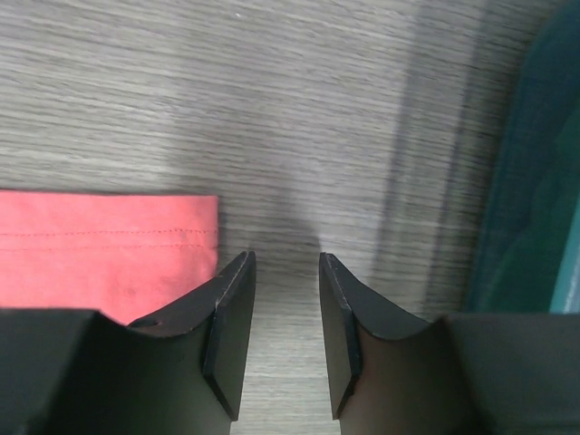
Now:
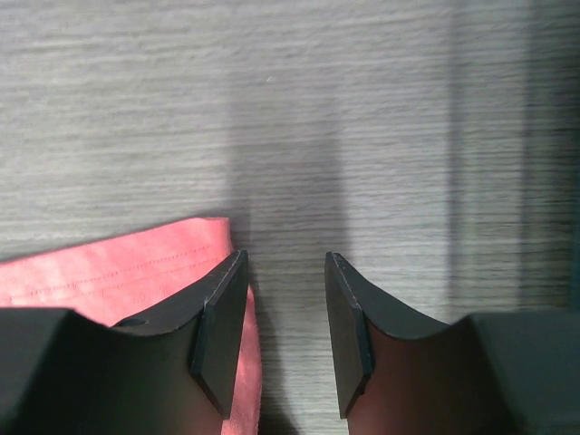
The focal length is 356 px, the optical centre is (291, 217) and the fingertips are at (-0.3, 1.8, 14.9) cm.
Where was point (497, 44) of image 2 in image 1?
[450, 44]
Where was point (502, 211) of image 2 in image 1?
[428, 196]
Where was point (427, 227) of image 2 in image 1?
[365, 201]
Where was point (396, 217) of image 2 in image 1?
[341, 187]
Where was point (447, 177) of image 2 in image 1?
[390, 156]
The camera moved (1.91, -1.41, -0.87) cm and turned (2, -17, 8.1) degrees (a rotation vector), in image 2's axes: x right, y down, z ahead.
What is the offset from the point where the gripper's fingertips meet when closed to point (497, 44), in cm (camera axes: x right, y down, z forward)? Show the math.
Same point in image 1: (450, 44)
Lens distortion: small
Corrected for the turn = (450, 44) rotated by (-2, 17, -8.1) degrees = (563, -5)
Parallax in x = 563 − 497 = 66 px
Pixels from centre = 563 − 291 = 272 px
Depth = (focal length × move right − pixels from centre × move ahead) ÷ parallax = (356 × 1.91 − 272 × (-0.87)) ÷ 66 = (679.96 − (-236.64)) ÷ 66 = 916.6 ÷ 66 = 13.9 cm
Right of the camera = (x − centre x) × depth ÷ focal length = (497 − 291) × 13.9 ÷ 356 = 8.0 cm
Down from the camera = (y − centre y) × depth ÷ focal length = (44 − 217) × 13.9 ÷ 356 = -6.8 cm
From the fingertips = (right, down, depth) − fingertips = (8.0, -6.8, 13.9) − (-0.3, 1.8, 14.9) = (8.3, -8.6, -1.0) cm
Between the fingers? no
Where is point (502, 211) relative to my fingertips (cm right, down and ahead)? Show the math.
Same point in image 1: (428, 196)
Lens distortion: small
Corrected for the turn = (428, 196) rotated by (-2, 17, -8.1) degrees = (564, 175)
Parallax in x = 564 − 502 = 62 px
Pixels from centre = 564 − 291 = 273 px
Depth = (focal length × move right − pixels from centre × move ahead) ÷ parallax = (356 × 1.91 − 273 × (-0.87)) ÷ 62 = (679.96 − (-237.51)) ÷ 62 = 917.47 ÷ 62 = 14.8 cm
Right of the camera = (x − centre x) × depth ÷ focal length = (502 − 291) × 14.8 ÷ 356 = 8.8 cm
Down from the camera = (y − centre y) × depth ÷ focal length = (211 − 217) × 14.8 ÷ 356 = -0.2 cm
From the fingertips = (right, down, depth) − fingertips = (8.8, -0.2, 14.8) − (-0.3, 1.8, 14.9) = (9.1, -2.0, -0.1) cm
Between the fingers? no
